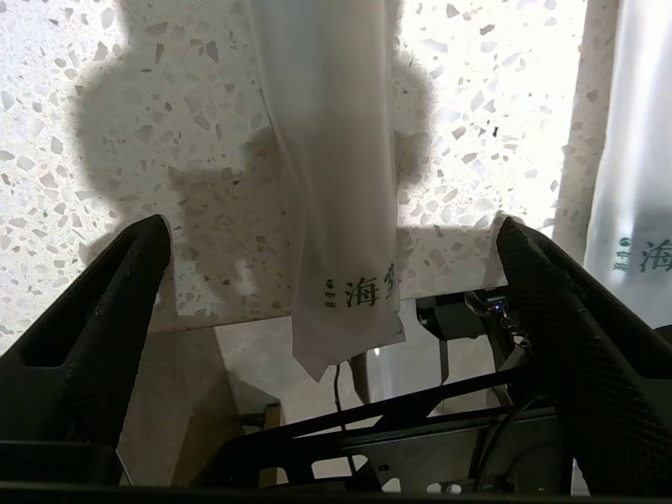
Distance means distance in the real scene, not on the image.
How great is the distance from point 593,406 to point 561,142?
6.8 cm

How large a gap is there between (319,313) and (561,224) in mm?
74

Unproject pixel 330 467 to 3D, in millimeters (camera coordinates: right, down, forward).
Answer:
(-4, 131, 273)

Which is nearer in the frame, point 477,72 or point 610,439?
point 610,439

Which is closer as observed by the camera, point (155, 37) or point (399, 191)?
point (155, 37)

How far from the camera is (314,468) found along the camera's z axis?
0.273 m

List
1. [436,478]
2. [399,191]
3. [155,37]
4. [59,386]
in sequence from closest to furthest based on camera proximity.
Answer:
[59,386]
[155,37]
[399,191]
[436,478]

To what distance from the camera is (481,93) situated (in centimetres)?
11.7

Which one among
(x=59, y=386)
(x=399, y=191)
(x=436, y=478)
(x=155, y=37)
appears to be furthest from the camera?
(x=436, y=478)

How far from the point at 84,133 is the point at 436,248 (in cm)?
10.1

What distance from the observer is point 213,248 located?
0.424 feet

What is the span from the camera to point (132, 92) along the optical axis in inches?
4.31

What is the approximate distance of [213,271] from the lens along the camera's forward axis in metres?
0.132

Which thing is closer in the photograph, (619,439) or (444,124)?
(619,439)

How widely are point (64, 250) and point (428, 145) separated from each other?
107 mm

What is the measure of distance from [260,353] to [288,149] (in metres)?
1.225

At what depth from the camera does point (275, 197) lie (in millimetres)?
125

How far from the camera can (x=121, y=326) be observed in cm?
9.6

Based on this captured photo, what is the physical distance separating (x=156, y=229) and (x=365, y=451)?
207mm

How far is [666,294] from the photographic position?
0.411 ft

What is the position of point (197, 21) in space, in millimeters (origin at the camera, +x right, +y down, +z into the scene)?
(-33, -54, 104)

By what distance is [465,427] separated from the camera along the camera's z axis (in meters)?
0.269

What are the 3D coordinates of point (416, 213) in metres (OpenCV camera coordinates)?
(0.022, -0.011, 0.130)
